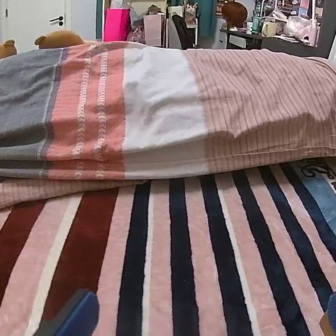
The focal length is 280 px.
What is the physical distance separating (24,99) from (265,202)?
0.561m

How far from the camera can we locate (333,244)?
39.8 cm

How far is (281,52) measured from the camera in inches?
51.93

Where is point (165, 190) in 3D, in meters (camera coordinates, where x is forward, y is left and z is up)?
(0.556, 0.004, -0.045)

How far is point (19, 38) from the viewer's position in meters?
2.651

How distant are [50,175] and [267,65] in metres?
0.534

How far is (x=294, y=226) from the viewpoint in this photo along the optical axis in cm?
44.5

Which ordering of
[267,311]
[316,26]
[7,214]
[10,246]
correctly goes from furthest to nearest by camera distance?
[316,26] → [7,214] → [10,246] → [267,311]

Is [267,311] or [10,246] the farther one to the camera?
[10,246]

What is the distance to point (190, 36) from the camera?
7.444 feet

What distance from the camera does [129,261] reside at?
0.389 meters

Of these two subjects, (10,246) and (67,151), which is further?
(67,151)

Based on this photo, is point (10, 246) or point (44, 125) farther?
point (44, 125)

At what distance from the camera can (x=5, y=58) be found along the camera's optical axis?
580 millimetres

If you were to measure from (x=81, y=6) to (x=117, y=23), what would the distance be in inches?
27.30

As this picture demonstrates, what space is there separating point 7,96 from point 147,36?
2.143m

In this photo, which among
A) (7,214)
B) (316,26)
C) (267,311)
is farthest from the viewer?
(316,26)

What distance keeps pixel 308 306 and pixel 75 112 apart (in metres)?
0.533

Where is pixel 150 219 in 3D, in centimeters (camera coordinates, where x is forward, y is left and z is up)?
(47.4, 3.2, -9.0)

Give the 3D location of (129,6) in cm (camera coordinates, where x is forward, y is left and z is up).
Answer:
(241.1, 44.9, 163.1)

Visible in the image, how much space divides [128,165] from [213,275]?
0.273 metres

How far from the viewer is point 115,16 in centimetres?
226.7

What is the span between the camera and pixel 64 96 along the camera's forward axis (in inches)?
21.92
